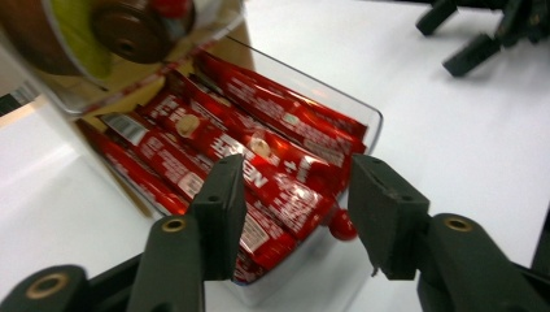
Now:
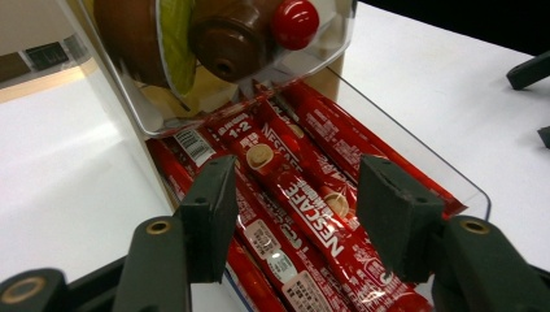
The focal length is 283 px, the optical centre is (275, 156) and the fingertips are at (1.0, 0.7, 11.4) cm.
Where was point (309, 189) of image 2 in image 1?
[232, 140]
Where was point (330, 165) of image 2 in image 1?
[250, 120]
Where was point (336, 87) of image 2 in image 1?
[251, 58]
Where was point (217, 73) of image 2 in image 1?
[122, 54]
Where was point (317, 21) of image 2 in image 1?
out of view
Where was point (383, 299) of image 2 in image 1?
[303, 210]
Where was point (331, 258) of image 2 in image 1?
[256, 188]
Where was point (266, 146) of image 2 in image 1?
[192, 115]
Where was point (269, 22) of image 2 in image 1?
[150, 1]
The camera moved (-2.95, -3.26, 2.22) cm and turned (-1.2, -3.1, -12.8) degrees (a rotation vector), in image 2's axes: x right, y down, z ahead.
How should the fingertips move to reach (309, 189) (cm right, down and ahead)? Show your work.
In image 1: (232, 140)
Lens distortion: small
Without the rotation = (232, 140) rotated by (1.2, 3.1, 12.8) degrees = (253, 127)
Parallax in y = 127 - 189 = -62 px
Pixels from centre = 127 - 156 = -29 px
Depth = (focal length * move down - pixels from centre * move ahead) / parallax = (283 * (-3.26) - (-29) * 2.22) / (-62) = (-922.58 - (-64.38)) / (-62) = -858.2 / (-62) = 13.8 cm
Right of the camera = (x - centre x) * depth / focal length = (309 - 275) * 13.8 / 283 = 1.7 cm
Down from the camera = (y - centre y) * depth / focal length = (189 - 156) * 13.8 / 283 = 1.6 cm
Offset = (right, down, depth) - fingertips = (1.7, 1.6, 13.8) - (1.0, 0.7, 11.4) = (0.7, 0.9, 2.4) cm
Would closing now pinch that exact spot? no
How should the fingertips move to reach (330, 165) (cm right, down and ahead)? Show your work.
In image 1: (250, 120)
Lens distortion: small
Without the rotation = (250, 120) rotated by (1.2, 3.1, 12.8) degrees = (274, 111)
Parallax in x = 274 - 330 = -56 px
Pixels from centre = 274 - 275 = -1 px
Depth = (focal length * move right - pixels from centre * move ahead) / parallax = (283 * (-2.95) - (-1) * 2.22) / (-56) = (-834.85 - (-2.22)) / (-56) = -832.63 / (-56) = 14.9 cm
Right of the camera = (x - centre x) * depth / focal length = (330 - 275) * 14.9 / 283 = 2.9 cm
Down from the camera = (y - centre y) * depth / focal length = (165 - 156) * 14.9 / 283 = 0.5 cm
Offset = (right, down, depth) - fingertips = (2.9, 0.5, 14.9) - (1.0, 0.7, 11.4) = (1.9, -0.2, 3.5) cm
Would closing now pinch that exact spot? no
